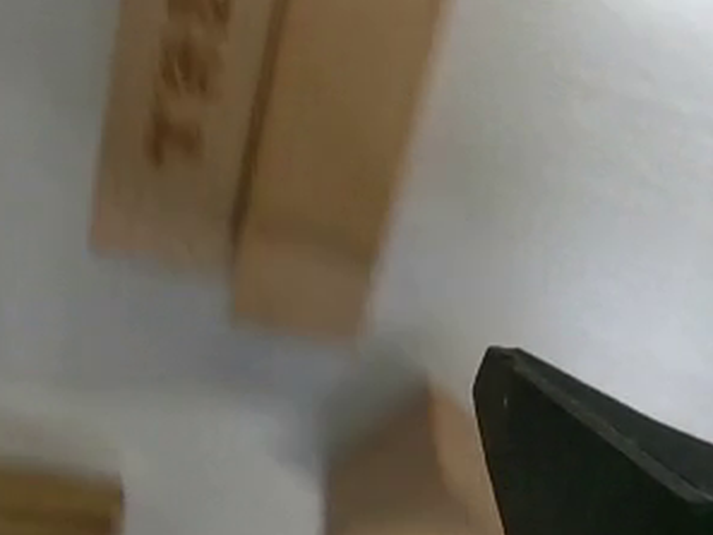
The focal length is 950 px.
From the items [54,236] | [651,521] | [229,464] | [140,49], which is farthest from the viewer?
[229,464]

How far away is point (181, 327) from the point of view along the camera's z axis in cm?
18.3

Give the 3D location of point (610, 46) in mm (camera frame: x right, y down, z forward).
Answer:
(41, -36, 159)

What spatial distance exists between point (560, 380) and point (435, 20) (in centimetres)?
5.6

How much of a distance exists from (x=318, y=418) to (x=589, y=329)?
0.055m

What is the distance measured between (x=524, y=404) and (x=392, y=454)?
5.5cm

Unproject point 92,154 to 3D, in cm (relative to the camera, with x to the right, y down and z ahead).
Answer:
(-4.8, -2.1, 16.7)

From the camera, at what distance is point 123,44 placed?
145 millimetres

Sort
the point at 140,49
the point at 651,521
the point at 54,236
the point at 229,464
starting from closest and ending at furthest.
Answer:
the point at 651,521, the point at 140,49, the point at 54,236, the point at 229,464

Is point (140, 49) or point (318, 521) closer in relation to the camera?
point (140, 49)

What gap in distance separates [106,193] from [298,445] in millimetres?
70

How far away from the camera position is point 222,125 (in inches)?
5.94

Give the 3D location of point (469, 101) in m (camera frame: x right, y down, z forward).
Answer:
(0.019, -0.028, 0.163)

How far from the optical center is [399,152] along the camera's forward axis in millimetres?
153

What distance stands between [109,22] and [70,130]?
21 millimetres

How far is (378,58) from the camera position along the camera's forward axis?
5.74 inches

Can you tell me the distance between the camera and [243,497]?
0.202 metres

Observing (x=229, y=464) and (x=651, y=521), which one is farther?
(x=229, y=464)

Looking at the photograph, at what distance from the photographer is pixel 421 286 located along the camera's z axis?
0.589ft

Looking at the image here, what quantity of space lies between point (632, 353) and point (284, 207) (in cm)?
7.4

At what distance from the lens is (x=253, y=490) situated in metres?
0.202

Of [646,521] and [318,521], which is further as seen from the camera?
[318,521]

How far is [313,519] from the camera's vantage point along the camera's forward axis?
205 millimetres
